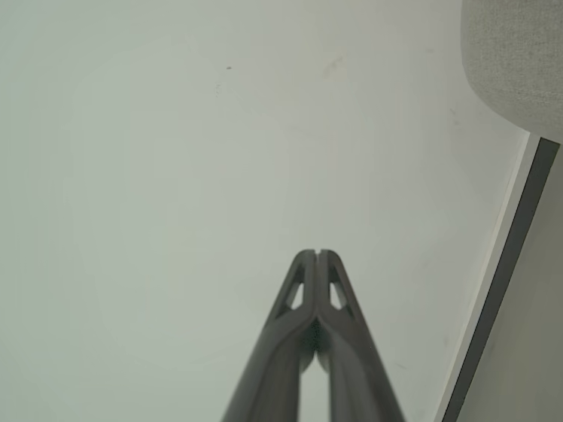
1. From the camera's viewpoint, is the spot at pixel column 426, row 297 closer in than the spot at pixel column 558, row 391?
Nope
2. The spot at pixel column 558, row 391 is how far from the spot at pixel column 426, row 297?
29.3 centimeters
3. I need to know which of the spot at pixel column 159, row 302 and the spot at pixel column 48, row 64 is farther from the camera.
The spot at pixel column 159, row 302
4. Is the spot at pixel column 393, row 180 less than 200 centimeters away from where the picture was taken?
Yep
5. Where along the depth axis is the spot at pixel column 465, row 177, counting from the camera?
65.6 centimeters
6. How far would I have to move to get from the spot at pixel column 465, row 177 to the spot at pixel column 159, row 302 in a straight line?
66.4 centimeters
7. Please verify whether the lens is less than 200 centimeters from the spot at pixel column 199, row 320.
Yep
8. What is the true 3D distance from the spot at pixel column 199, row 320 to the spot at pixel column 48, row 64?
53.5 centimeters
